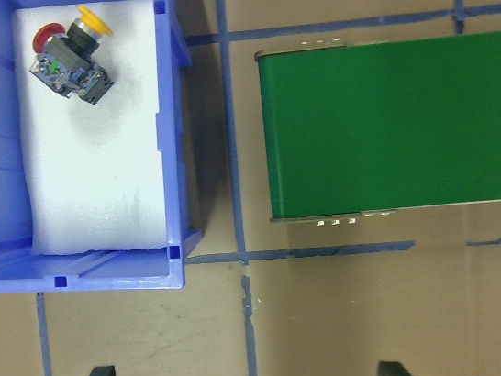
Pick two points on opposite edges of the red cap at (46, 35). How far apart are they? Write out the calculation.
Real size ≈ 3.5 cm
Edges: (33, 47), (60, 24)
Apparent size = √((60 − 33)² + (47 − 24)²) = 35 px
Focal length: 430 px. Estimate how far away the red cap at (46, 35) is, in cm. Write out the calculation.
Depth = focal length × real size / apparent size = 430 × 3.5 / 35 = 43.0 cm
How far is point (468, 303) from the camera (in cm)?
45.7
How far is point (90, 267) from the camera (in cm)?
38.9
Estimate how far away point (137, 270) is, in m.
0.362
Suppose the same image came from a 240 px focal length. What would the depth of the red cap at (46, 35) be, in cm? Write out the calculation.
Depth = focal length × real size / apparent size = 240 × 3.5 / 35 = 24.0 cm
